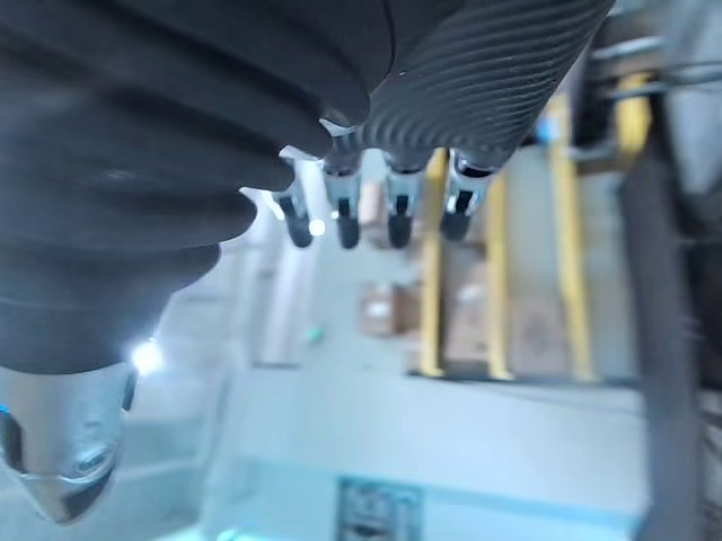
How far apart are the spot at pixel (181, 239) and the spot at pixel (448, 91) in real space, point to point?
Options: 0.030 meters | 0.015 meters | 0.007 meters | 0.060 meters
0.060 meters
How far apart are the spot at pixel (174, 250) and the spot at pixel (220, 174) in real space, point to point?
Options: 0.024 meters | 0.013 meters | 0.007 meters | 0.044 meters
0.024 meters
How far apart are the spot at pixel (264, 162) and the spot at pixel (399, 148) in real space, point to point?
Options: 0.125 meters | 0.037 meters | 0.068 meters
0.037 meters
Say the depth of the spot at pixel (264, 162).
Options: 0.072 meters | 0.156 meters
0.072 meters
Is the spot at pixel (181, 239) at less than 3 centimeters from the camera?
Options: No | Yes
No
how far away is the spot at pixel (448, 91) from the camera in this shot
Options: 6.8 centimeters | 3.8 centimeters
6.8 centimeters
